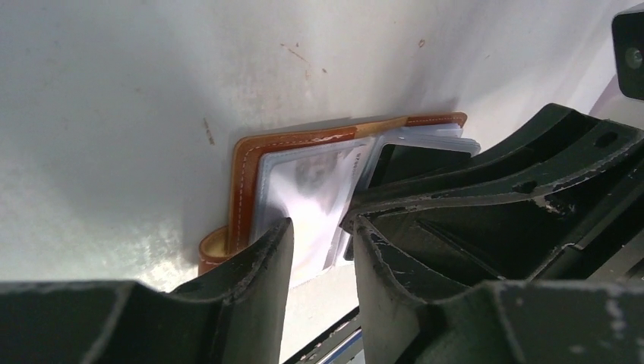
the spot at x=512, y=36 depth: 20.6 cm
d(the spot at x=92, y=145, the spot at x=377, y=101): 11.3 cm
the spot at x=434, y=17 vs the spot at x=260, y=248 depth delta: 4.3 cm
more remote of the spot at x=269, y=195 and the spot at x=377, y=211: the spot at x=377, y=211
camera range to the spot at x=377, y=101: 15.3 cm
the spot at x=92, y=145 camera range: 8.5 cm
